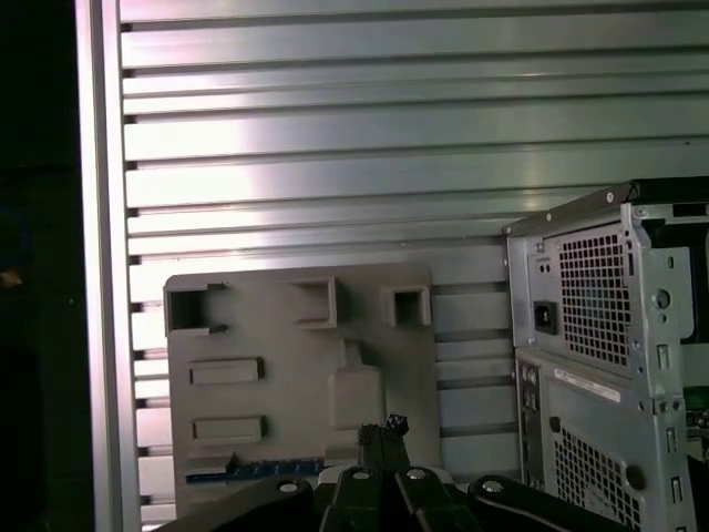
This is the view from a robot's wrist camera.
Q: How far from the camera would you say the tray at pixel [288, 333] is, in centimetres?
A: 35.8 cm
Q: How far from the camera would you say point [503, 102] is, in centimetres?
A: 37.5 cm
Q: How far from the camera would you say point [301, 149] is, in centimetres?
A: 36.9 cm
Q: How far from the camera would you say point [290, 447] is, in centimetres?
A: 35.5 cm
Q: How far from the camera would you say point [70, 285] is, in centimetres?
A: 115.9 cm
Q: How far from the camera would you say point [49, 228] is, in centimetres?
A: 116.4 cm
